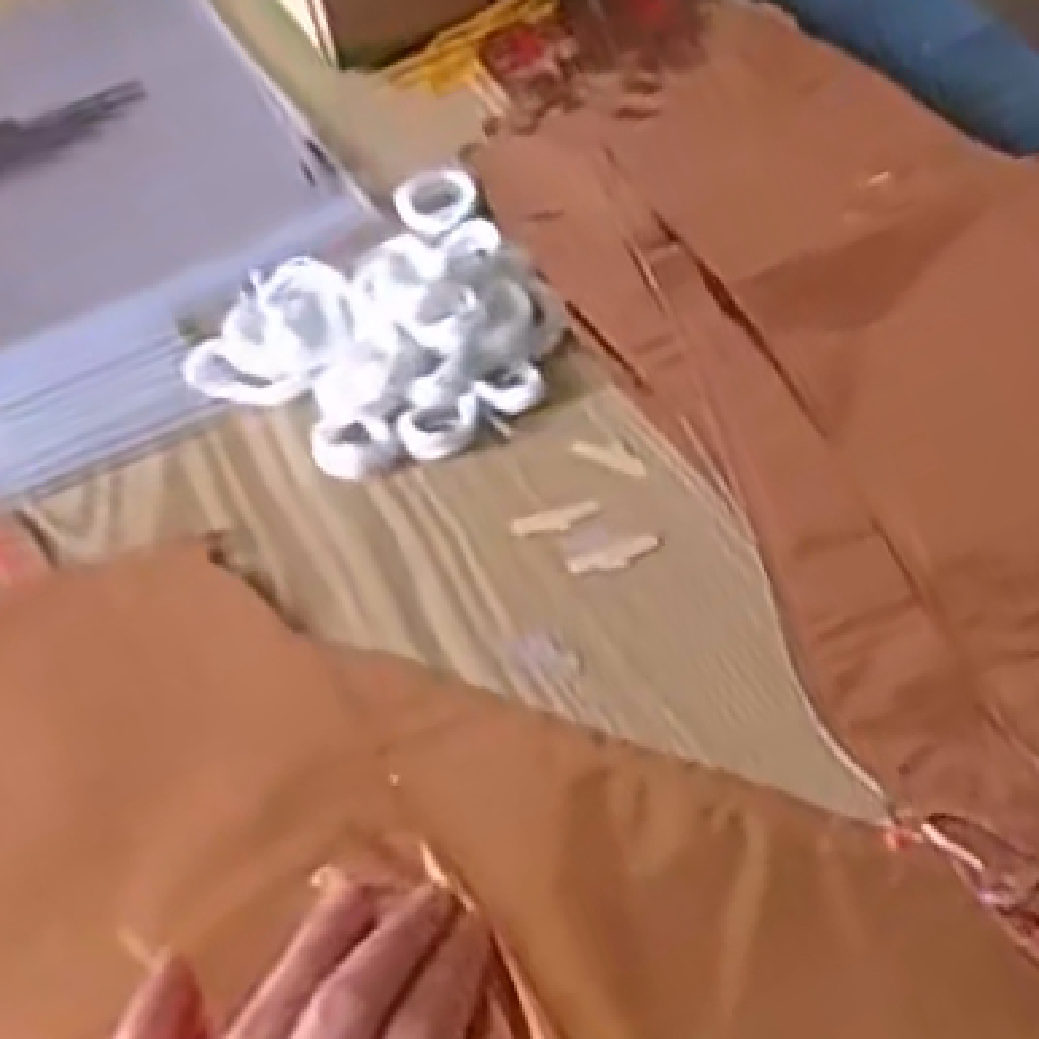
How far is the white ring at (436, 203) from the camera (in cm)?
56.2
